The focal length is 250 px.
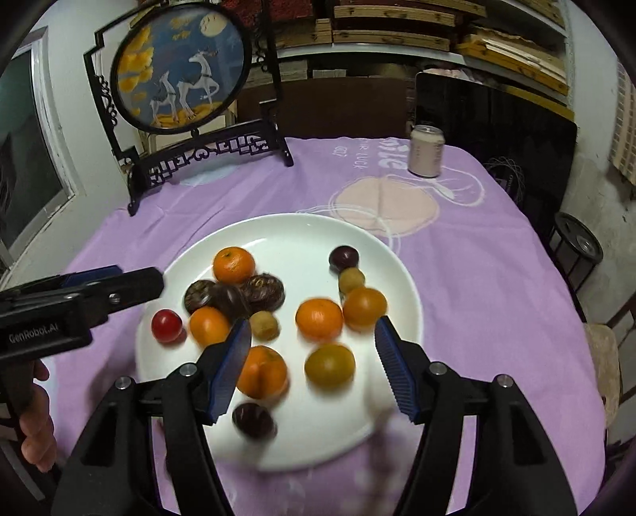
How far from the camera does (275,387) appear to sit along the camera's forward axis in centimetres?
14.7

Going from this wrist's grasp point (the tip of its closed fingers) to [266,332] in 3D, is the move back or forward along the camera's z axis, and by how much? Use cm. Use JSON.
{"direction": "forward", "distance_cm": 6.3}

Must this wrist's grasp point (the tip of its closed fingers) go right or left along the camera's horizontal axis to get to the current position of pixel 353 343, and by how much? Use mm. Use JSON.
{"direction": "right", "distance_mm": 31}

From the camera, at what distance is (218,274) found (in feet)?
0.754

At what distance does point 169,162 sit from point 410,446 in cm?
63.3

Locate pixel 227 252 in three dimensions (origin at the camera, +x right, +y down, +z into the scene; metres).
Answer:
(-0.088, -0.007, 0.235)

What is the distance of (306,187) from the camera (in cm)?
40.0

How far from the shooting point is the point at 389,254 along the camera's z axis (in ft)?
0.743

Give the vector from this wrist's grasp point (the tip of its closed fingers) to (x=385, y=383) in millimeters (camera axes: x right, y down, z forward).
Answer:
(49, 51, 22)

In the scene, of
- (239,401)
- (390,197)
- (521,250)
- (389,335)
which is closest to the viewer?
(389,335)

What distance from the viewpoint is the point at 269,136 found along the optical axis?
497mm

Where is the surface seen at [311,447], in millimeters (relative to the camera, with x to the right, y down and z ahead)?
(-2, 120, 122)

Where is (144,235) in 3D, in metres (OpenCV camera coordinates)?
(-0.291, -0.041, 0.343)

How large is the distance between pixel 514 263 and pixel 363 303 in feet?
0.711

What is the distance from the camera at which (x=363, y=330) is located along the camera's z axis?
0.618ft

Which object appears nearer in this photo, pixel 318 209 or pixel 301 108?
pixel 318 209

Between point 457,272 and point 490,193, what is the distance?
227mm

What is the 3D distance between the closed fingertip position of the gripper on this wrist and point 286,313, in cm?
9.8

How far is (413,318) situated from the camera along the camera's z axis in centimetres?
17.8

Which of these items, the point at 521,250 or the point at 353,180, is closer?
the point at 521,250

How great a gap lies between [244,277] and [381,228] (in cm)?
17.9

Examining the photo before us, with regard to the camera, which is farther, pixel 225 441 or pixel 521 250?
pixel 521 250

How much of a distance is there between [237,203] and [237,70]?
0.291m

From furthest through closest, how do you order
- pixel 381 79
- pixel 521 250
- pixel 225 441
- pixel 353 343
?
pixel 381 79 → pixel 521 250 → pixel 353 343 → pixel 225 441

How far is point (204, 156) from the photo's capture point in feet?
1.582

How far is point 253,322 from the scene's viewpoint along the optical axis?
0.637 ft

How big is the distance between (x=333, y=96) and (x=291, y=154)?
2.207 feet
